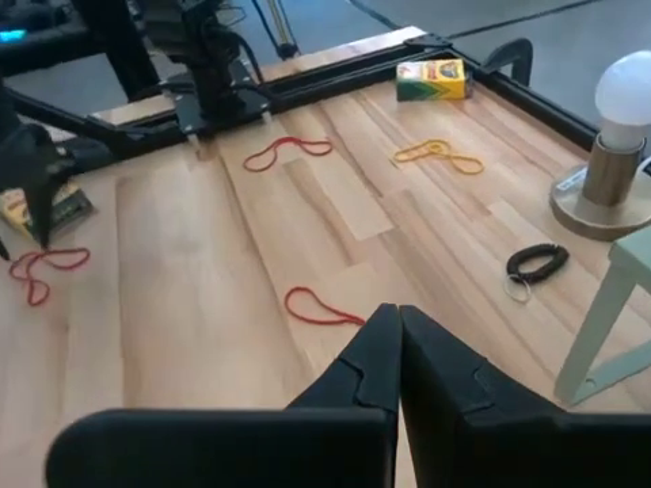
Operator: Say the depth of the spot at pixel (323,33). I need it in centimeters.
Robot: 321.1 cm
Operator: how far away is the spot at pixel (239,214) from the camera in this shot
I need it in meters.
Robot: 0.501 m
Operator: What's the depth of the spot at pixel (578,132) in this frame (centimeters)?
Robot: 49.0 cm
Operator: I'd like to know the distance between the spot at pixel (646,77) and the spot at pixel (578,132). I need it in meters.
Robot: 0.189 m
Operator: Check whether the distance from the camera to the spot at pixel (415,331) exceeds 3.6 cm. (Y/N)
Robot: Y
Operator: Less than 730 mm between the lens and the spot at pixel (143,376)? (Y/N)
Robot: Y
